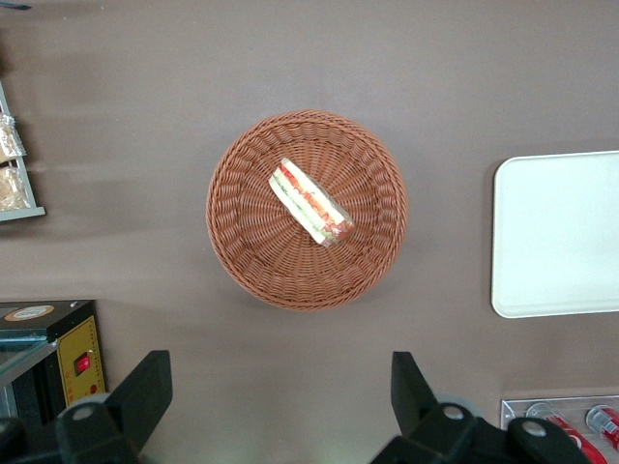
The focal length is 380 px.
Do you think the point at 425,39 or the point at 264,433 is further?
the point at 264,433

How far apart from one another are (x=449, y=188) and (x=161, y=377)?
21.51 inches

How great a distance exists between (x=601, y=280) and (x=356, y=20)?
574 mm

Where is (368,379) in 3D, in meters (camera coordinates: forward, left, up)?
(0.656, -0.098, -0.250)

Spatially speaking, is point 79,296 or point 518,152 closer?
point 518,152

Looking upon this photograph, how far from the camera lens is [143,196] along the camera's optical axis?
23.45 inches

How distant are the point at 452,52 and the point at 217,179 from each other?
39.6cm

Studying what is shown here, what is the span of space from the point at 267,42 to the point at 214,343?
0.49 meters

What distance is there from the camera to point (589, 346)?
2.113 ft

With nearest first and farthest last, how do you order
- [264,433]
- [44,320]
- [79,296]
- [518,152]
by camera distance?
[44,320] → [518,152] → [79,296] → [264,433]

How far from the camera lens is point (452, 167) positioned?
0.59 meters

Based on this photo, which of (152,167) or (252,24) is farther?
(152,167)

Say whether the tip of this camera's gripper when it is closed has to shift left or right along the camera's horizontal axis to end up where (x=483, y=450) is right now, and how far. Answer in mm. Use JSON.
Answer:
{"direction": "right", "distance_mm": 57}

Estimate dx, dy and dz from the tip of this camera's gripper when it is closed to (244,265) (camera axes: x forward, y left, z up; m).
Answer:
(0.416, 0.092, 0.009)

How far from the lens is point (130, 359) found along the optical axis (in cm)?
64.8

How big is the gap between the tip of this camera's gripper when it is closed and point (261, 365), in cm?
52.2

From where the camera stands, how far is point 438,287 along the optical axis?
62.5cm

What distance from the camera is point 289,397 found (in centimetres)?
66.3

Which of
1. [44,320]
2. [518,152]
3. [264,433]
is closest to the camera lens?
[44,320]

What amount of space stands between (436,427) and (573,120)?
646 millimetres

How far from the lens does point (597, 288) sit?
0.62m

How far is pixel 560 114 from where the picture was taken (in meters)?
0.57

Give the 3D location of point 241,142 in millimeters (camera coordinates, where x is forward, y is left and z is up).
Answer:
(524, 99, 132)

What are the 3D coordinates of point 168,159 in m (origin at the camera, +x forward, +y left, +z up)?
(0.585, 0.224, 0.121)

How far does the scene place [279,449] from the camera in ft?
2.24

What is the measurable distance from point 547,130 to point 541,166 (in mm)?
55

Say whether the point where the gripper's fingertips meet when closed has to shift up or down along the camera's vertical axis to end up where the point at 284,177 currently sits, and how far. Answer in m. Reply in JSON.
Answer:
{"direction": "up", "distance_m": 0.137}
